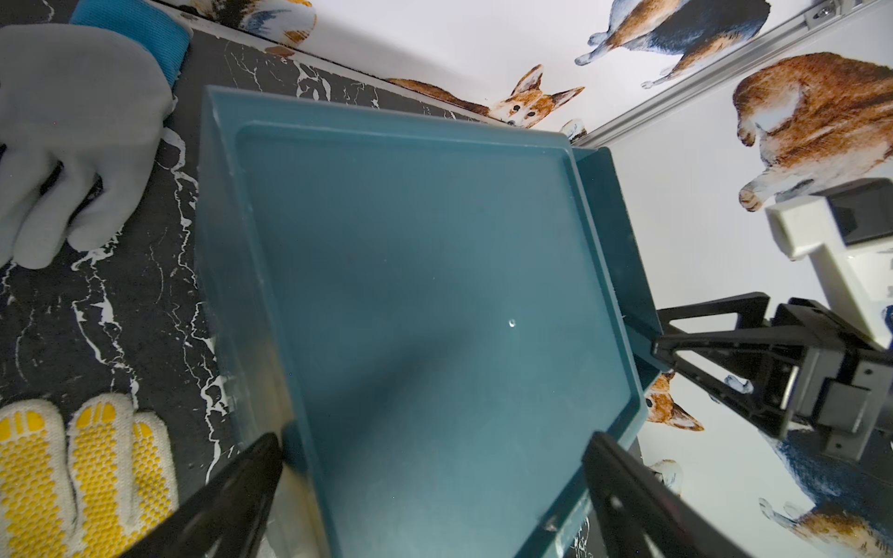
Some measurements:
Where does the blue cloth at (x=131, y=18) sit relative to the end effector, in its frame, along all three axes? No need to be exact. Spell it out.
Twenty-four centimetres to the left, fifteen centimetres up and twenty-four centimetres forward.

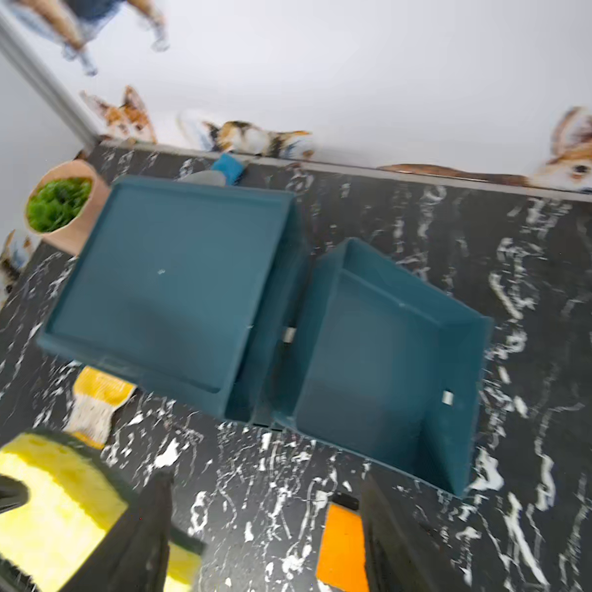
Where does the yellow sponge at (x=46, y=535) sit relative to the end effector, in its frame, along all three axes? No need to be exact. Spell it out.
Ten centimetres to the left, seven centimetres down and three centimetres forward.

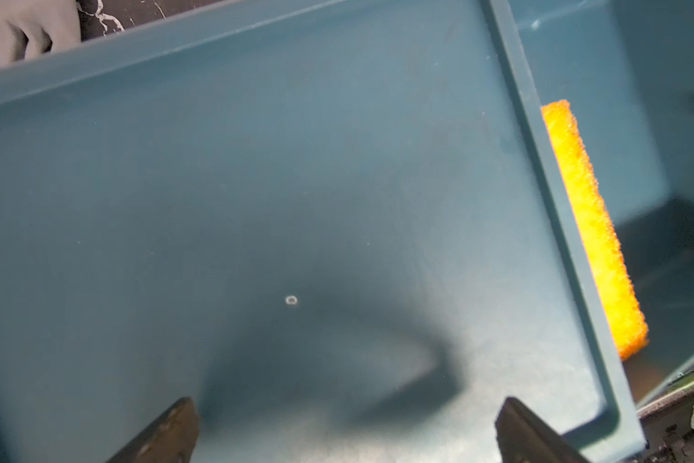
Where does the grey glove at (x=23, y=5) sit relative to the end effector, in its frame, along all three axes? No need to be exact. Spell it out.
Twenty-nine centimetres to the left, fourteen centimetres up and twenty-seven centimetres forward.

